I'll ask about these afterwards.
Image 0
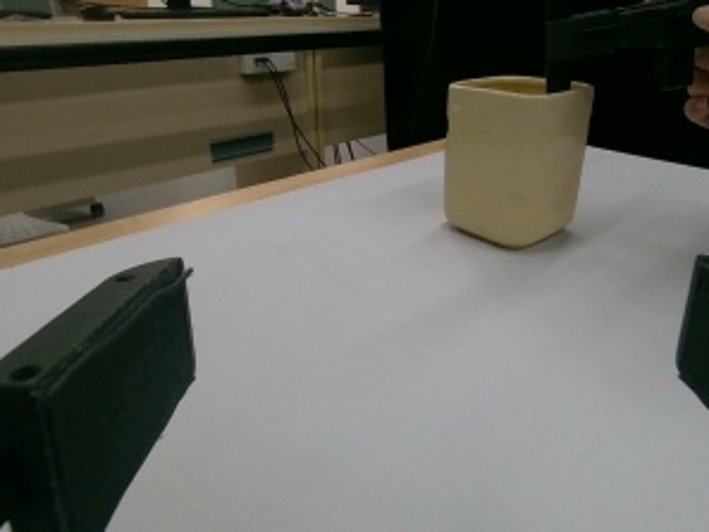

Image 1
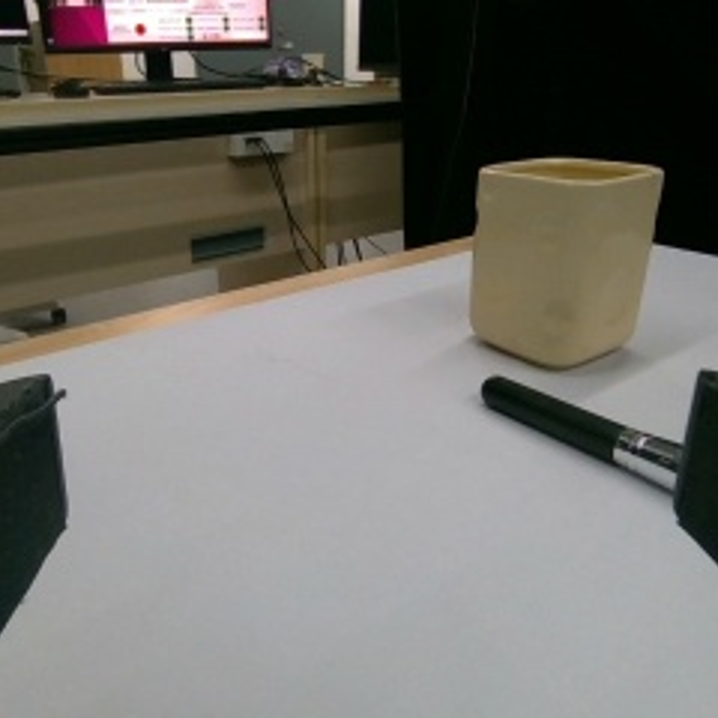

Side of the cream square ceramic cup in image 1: right.
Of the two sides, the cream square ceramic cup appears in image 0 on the right.
